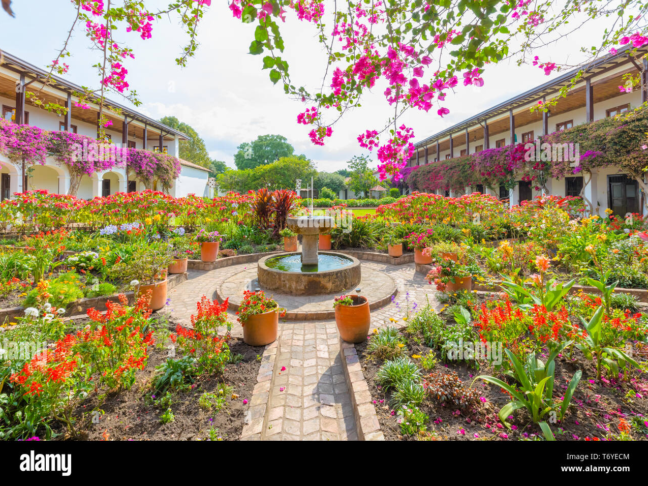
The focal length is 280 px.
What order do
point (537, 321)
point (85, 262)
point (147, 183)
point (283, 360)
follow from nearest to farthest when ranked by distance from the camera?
1. point (537, 321)
2. point (283, 360)
3. point (85, 262)
4. point (147, 183)

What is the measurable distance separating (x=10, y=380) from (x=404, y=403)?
295cm

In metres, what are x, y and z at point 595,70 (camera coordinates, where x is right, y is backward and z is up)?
(11.36, -11.59, 7.23)

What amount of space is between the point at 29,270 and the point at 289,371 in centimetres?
489

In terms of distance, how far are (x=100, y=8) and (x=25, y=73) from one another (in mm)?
14494

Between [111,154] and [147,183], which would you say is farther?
[147,183]

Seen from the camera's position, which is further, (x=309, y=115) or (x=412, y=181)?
(x=412, y=181)

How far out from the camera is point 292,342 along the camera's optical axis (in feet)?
12.1

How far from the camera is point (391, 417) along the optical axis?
214 centimetres

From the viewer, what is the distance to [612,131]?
10906mm

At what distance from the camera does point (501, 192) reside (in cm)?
2056

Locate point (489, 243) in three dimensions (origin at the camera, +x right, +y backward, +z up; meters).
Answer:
(5.05, -8.44, -0.01)

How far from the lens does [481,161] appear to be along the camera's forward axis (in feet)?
59.7

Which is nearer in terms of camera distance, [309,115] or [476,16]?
[476,16]

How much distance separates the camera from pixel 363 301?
3471 millimetres

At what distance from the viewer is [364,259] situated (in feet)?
29.0

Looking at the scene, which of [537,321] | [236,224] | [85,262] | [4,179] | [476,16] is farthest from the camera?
[4,179]

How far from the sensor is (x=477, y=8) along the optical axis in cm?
180

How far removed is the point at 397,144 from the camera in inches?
104

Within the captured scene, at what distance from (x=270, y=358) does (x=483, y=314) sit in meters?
2.27

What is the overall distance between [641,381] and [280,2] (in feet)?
13.3

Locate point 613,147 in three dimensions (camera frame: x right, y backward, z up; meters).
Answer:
(11.41, -10.91, 3.78)

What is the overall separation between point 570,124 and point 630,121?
21.7 feet
